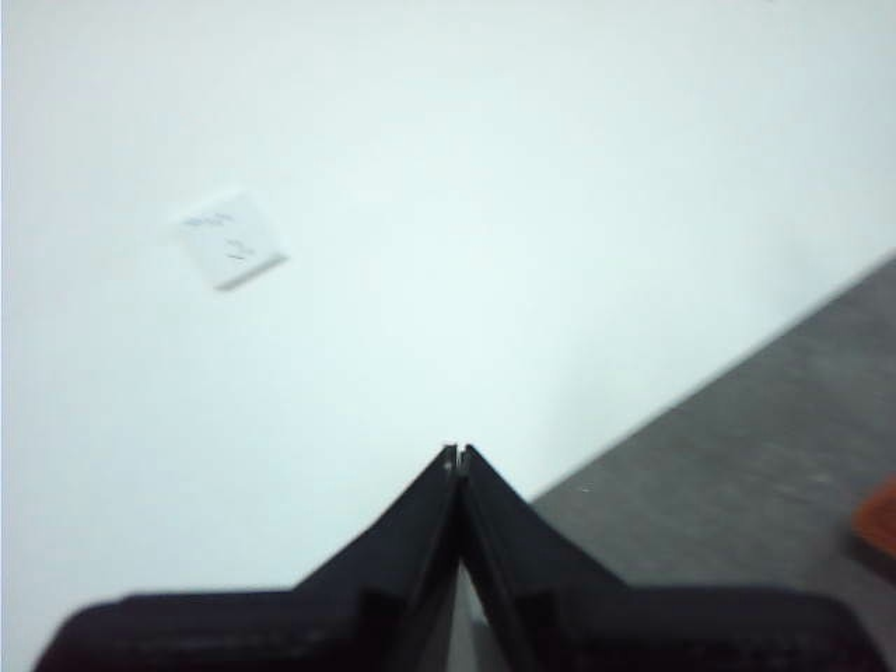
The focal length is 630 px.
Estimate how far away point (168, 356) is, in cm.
73.9
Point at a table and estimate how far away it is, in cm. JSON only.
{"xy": [756, 476], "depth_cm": 75.4}
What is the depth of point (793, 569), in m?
0.62
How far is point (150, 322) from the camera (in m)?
0.73
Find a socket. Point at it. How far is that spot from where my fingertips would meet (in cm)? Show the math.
Where the fingertips would meet: pixel (458, 465), depth ≈ 13.3 cm
Socket: pixel (228, 241), depth ≈ 73.4 cm
Ahead = object depth - fingertip depth = 73.4 - 13.3 = 60.1 cm
Right of the fingertips ≈ -26.5 cm
Down from the fingertips ≈ -13.7 cm
Straight-line distance = √(ahead² + right² + down²) = √(60.1² + (-26.5)² + (-13.7)²) = 67.1 cm
